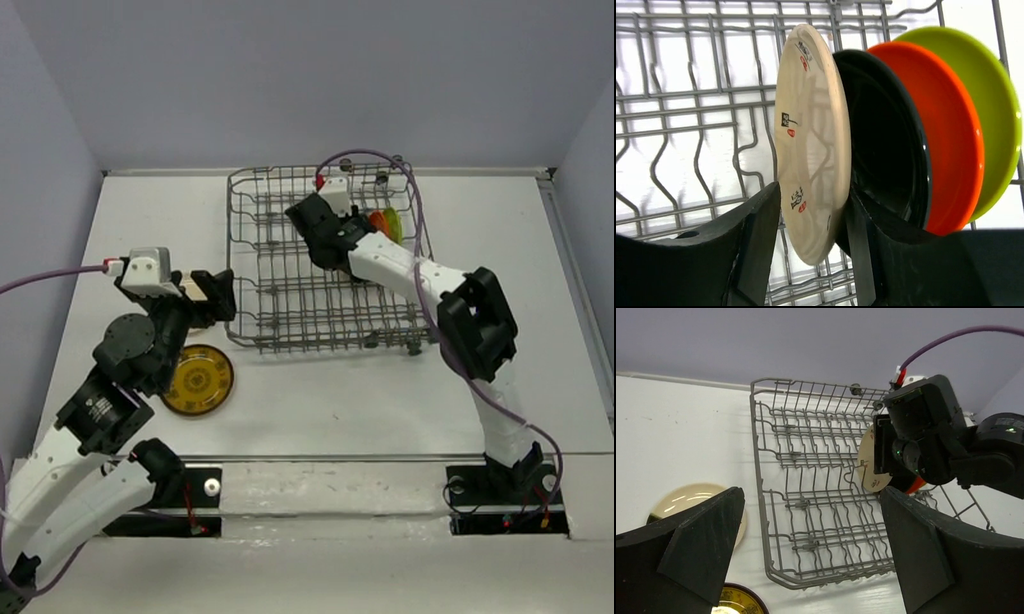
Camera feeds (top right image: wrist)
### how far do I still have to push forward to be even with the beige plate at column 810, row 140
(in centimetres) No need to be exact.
Approximately 3 cm

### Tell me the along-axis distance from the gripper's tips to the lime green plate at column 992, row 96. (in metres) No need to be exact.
Approximately 0.03 m

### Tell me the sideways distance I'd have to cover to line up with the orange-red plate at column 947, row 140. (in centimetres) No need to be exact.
Right: 8 cm

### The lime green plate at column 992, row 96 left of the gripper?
No

